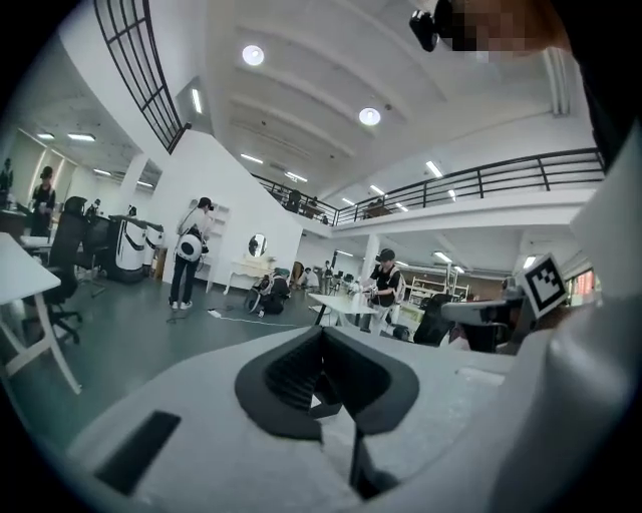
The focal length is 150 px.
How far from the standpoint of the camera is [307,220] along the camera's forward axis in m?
5.96

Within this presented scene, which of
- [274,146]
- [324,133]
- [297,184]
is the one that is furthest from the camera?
[297,184]

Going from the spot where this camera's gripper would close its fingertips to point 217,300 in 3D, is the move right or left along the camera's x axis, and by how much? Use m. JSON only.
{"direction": "left", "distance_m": 2.053}

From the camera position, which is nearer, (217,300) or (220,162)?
(217,300)

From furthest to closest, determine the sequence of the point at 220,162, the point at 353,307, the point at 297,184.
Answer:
1. the point at 297,184
2. the point at 220,162
3. the point at 353,307

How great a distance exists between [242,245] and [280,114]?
5.30 metres

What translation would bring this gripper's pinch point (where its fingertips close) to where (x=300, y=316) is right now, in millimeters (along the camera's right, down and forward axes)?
(-469, 1324, 3017)

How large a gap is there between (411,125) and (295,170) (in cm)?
628.9

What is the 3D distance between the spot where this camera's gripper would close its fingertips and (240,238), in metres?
3.90

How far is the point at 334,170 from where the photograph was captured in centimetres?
751.9

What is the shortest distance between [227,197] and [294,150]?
497.0 cm

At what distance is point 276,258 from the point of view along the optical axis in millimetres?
3949

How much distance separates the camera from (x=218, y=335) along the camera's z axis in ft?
5.13

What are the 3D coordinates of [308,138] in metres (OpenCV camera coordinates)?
(-0.576, -4.990, 5.675)

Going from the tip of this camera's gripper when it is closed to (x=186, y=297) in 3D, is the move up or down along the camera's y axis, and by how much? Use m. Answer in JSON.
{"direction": "down", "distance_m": 0.641}

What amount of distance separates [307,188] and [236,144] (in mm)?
4973

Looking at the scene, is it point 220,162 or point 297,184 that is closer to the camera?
point 220,162

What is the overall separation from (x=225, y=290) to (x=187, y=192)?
2499 millimetres

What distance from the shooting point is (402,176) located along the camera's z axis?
6.01 meters

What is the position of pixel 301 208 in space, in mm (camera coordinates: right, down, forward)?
(-865, -1889, 6301)

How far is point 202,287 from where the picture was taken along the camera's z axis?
288.5 cm

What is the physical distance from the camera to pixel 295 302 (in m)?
4.05

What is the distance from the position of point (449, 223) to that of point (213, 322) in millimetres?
4409

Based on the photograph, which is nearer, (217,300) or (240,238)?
(217,300)

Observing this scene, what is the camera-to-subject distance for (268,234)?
12.500ft

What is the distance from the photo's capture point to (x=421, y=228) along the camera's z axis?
2.99m

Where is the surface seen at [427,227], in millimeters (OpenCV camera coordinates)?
(2284, -539, 2853)
